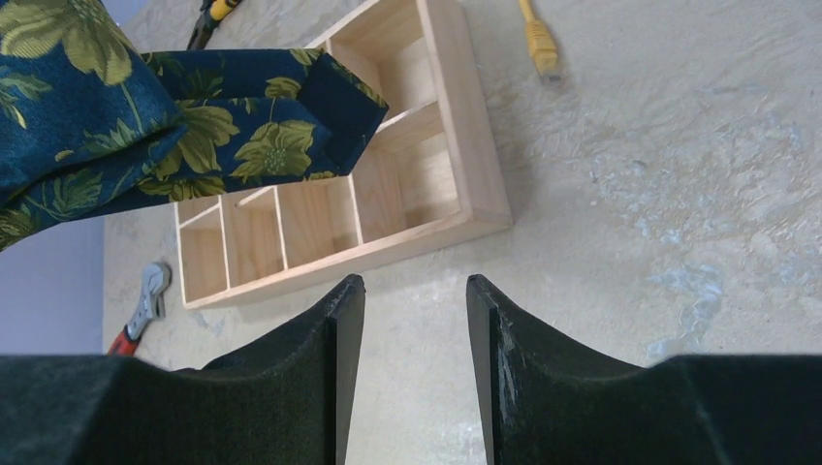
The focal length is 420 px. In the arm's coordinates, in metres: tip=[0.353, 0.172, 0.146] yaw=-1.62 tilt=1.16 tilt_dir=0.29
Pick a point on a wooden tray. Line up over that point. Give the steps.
Wooden tray: at (432, 139)
Where the gripper would land: (546, 290)
Offset right in the image: about -0.072 m
Offset up in the image: about 0.107 m
Image right, in the arm's axes = (cos(yaw), sin(yaw)) = (cos(-1.62), sin(-1.62)) = (-0.049, -0.999)
Image up, in the arm's axes = (-sin(yaw), cos(yaw)) = (0.999, -0.049)
Move = offset right * image right + offset up * image up = -0.072 * (-0.049, -0.999) + 0.107 * (0.999, -0.049) = (0.110, 0.067) m
Goal = tip + move = (0.353, 0.172) + (0.110, 0.067) = (0.463, 0.239) m
Distance to move = sqrt(0.110^2 + 0.067^2) = 0.129 m
Lined up before the move (within 0.02 m)? 0.129 >= 0.02, so no
